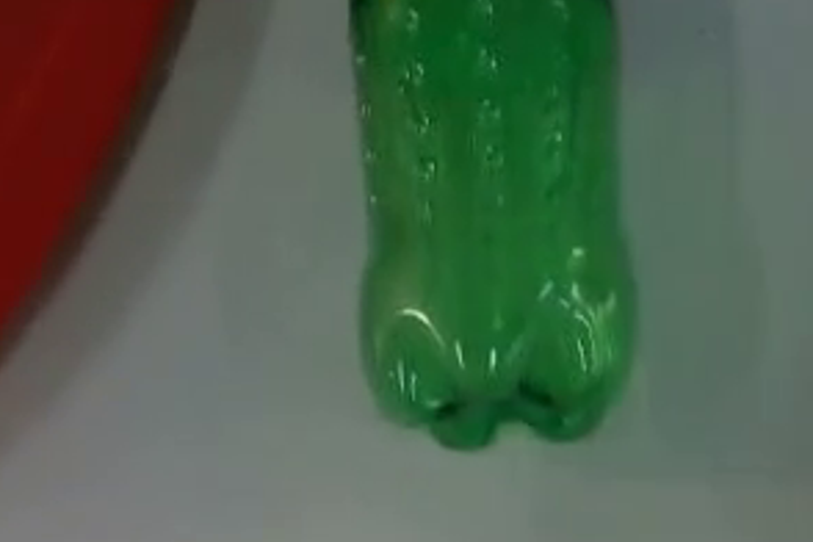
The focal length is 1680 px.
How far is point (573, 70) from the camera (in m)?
0.393
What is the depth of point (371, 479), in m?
0.419
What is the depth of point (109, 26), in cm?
43.8
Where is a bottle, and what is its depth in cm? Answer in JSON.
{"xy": [499, 313], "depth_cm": 37.2}
